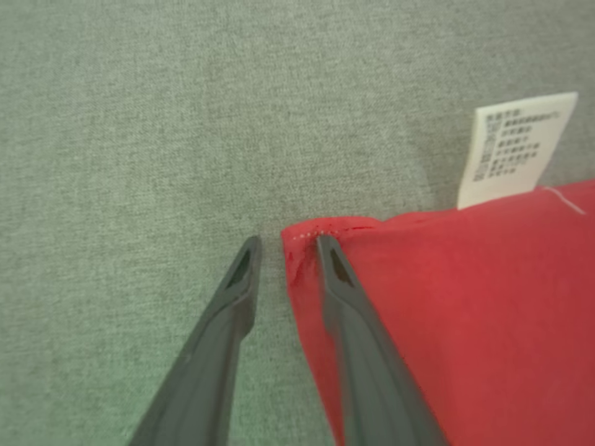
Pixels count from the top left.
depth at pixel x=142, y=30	12.1 cm
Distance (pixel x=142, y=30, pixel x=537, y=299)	18.1 cm
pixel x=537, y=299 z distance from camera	10.2 cm
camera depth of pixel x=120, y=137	11.1 cm
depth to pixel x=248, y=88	11.6 cm
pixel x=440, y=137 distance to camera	11.4 cm
